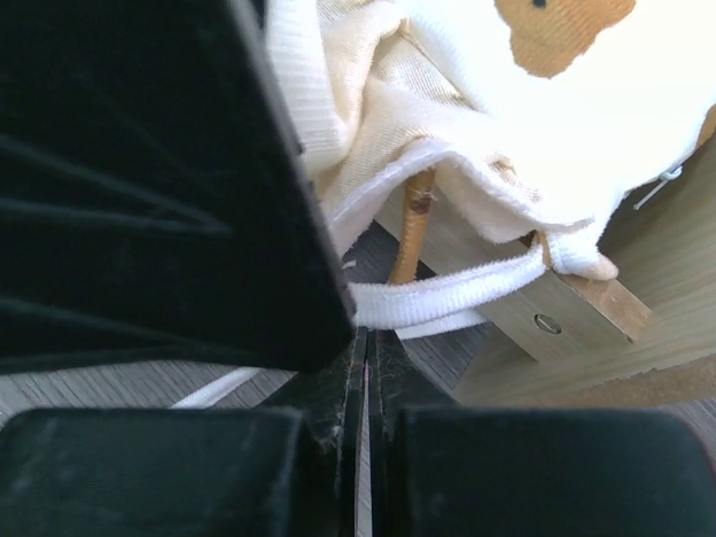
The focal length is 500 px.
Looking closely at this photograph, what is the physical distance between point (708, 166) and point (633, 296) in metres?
0.073

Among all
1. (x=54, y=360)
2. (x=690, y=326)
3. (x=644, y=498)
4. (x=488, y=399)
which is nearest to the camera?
(x=644, y=498)

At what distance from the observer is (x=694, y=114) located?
0.144 metres

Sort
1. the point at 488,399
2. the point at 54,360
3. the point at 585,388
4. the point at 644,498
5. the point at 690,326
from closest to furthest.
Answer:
the point at 644,498, the point at 54,360, the point at 690,326, the point at 585,388, the point at 488,399

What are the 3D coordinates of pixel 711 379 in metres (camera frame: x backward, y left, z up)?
(-0.113, -0.084, -0.026)

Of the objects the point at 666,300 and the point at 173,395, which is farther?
the point at 173,395

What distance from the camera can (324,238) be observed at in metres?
0.071

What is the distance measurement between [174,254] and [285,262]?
15mm

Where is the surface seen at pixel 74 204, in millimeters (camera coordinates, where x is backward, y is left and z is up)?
(-54, 30, 7)

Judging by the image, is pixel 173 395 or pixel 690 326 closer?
pixel 690 326

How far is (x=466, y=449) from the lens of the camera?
1.29 inches

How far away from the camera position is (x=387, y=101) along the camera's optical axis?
0.120 metres

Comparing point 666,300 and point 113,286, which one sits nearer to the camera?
point 113,286

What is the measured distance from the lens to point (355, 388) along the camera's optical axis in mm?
92

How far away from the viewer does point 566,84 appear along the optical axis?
12.7 centimetres

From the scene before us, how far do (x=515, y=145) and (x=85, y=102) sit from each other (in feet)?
0.333

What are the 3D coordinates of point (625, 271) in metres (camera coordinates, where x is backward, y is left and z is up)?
(-0.174, -0.096, -0.001)

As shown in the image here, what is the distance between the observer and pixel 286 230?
0.067 m

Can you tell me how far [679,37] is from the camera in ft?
0.443

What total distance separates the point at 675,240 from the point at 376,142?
112mm

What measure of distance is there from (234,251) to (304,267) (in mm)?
11

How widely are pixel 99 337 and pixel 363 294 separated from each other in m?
0.066

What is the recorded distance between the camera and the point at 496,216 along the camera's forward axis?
0.123 m
